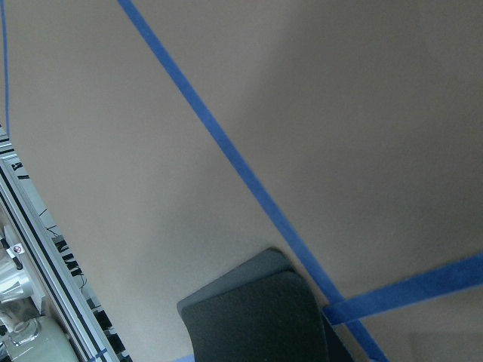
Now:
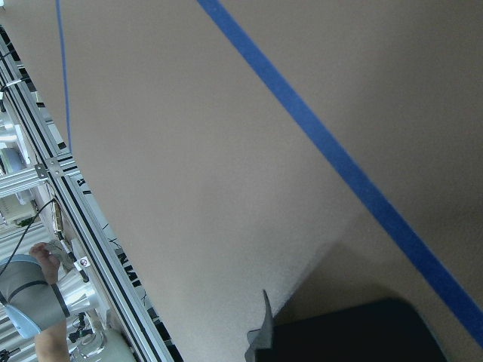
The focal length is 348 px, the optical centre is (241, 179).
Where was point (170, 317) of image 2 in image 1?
[106, 297]
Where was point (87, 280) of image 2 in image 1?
[20, 267]
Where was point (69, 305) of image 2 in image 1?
[1, 292]
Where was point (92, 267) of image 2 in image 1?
[27, 254]
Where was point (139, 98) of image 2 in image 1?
[80, 93]
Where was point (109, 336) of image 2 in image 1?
[44, 324]
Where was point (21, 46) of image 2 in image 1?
out of view
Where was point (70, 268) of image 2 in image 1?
[2, 255]
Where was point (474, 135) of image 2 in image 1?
[310, 148]
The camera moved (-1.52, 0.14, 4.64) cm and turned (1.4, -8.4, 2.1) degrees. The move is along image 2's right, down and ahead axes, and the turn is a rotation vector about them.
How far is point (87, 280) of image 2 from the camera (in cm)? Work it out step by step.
Same point in image 1: (20, 267)
Lens distortion: small
Corrected for the turn = (20, 267) rotated by (-1.4, 8.4, -2.1) degrees = (88, 276)
Parallax in y = 276 − 280 = -4 px, too small to triangulate
Depth by eye ≈ 111.0 cm
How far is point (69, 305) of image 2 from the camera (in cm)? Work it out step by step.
Same point in image 1: (1, 292)
Lens distortion: small
Corrected for the turn = (1, 292) rotated by (-1.4, 8.4, -2.1) degrees = (72, 299)
Parallax in y = 299 − 305 = -6 px, too small to triangulate
Depth by eye ≈ 111.5 cm
